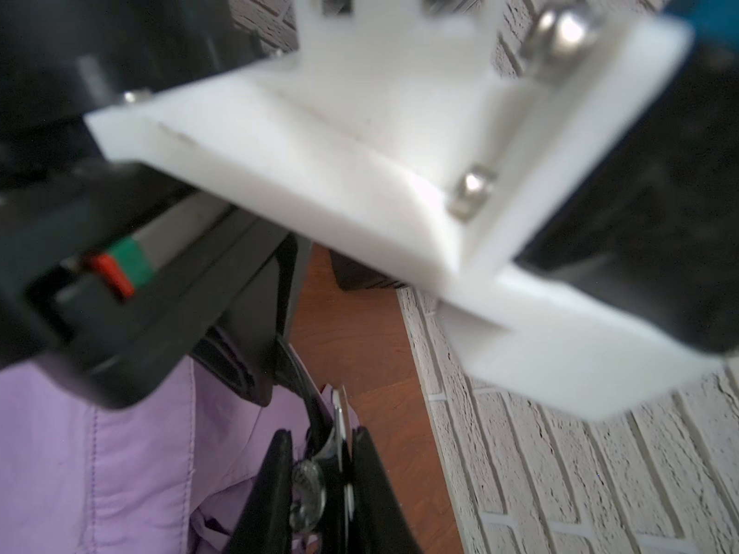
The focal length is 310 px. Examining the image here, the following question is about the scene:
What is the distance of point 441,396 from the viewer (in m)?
0.57

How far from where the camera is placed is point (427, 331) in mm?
592

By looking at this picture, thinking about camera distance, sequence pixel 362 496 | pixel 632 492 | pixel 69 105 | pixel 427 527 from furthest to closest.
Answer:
pixel 427 527, pixel 632 492, pixel 362 496, pixel 69 105

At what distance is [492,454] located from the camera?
0.52 metres

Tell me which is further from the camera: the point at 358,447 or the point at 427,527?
the point at 427,527

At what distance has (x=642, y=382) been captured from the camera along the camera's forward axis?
52mm

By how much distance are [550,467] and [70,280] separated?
1.902ft

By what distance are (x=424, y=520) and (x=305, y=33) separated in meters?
0.56

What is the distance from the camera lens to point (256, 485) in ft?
0.21

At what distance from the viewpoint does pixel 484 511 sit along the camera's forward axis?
524mm

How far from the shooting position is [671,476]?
40.1 cm

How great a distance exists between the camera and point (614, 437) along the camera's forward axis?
0.43 m

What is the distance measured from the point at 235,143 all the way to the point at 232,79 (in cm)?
1.5

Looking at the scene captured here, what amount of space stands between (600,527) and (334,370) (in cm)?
37.7

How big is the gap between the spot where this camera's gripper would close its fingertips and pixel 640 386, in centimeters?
7.3

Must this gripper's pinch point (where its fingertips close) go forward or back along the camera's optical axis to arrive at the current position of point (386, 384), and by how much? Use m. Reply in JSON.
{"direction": "forward", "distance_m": 0.397}

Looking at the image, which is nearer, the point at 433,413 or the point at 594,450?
the point at 594,450

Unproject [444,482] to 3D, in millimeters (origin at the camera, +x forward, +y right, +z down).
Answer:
(524, 115, 305)

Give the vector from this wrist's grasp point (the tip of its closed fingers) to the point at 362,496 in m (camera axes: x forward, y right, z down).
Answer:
(-0.027, 0.007, -0.005)

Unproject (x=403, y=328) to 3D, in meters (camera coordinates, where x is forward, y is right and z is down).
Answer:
(0.571, 0.056, 0.085)

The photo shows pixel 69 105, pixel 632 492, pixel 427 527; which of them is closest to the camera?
pixel 69 105

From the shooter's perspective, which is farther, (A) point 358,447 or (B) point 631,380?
(A) point 358,447

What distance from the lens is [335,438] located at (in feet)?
0.28

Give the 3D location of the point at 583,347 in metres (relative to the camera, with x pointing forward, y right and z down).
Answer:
(0.049, 0.030, 0.009)

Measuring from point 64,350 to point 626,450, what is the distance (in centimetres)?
55.2

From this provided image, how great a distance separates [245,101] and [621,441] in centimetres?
54.2

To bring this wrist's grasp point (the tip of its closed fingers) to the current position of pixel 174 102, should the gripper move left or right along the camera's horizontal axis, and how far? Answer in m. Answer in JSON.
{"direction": "left", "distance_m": 0.020}
